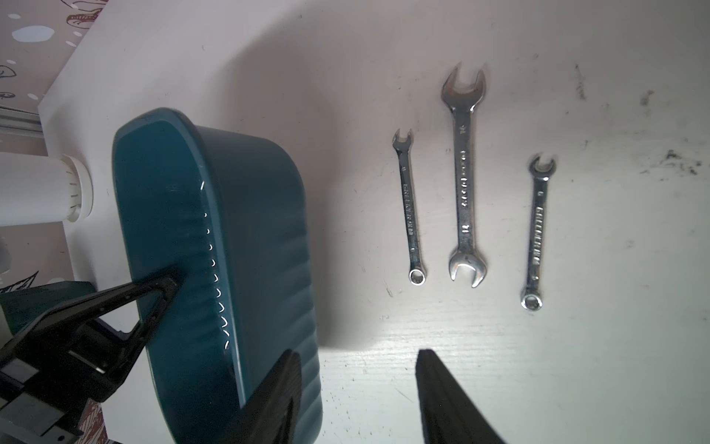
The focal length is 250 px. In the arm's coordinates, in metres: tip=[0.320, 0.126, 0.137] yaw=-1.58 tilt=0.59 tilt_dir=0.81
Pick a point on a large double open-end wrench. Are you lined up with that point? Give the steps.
Large double open-end wrench: pixel (462, 100)
Where the gripper would land: (424, 275)
Error right in the picture: about 0.025 m
Error up in the picture: about 0.126 m
Picture right, in the arm's axes = (cos(yaw), sin(yaw)) = (cos(-1.58), sin(-1.58)) = (-0.009, -1.000)
Picture up, in the arm's axes = (-sin(yaw), cos(yaw)) = (1.000, -0.009)
Move = error right * picture right + error up * picture up = 0.025 * (-0.009, -1.000) + 0.126 * (1.000, -0.009) = (0.126, -0.026) m
Goal = tip + move = (0.320, 0.126) + (0.126, -0.026) = (0.446, 0.100) m
Distance to move = sqrt(0.126^2 + (-0.026)^2) = 0.129 m
Lined up (within 0.02 m)? 0.129 >= 0.02, so no
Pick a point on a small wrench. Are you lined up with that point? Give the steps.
Small wrench: pixel (531, 301)
Where the gripper would land: (424, 275)
Error right in the picture: about 0.074 m
Error up in the picture: about -0.007 m
Picture right, in the arm's axes = (cos(yaw), sin(yaw)) = (cos(-1.58), sin(-1.58)) = (-0.009, -1.000)
Picture up, in the arm's axes = (-sin(yaw), cos(yaw)) = (1.000, -0.009)
Move = error right * picture right + error up * picture up = 0.074 * (-0.009, -1.000) + (-0.007) * (1.000, -0.009) = (-0.008, -0.074) m
Goal = tip + move = (0.320, 0.126) + (-0.008, -0.074) = (0.312, 0.052) m
Distance to move = sqrt((-0.008)^2 + (-0.074)^2) = 0.074 m
Lined up (within 0.02 m)? 0.074 >= 0.02, so no
